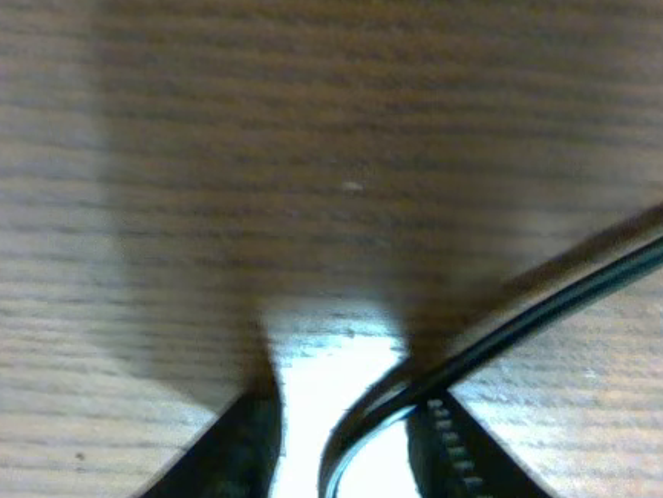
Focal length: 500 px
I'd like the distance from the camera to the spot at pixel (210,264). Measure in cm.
8.1
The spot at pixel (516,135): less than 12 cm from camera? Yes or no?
Yes
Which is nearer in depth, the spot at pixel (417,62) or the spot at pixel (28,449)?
spot at pixel (417,62)
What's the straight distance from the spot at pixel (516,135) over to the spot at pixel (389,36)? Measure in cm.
2.3
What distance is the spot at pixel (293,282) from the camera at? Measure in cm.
8.2
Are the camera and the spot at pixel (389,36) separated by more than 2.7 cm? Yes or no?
Yes
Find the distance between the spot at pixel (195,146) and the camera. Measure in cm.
7.3
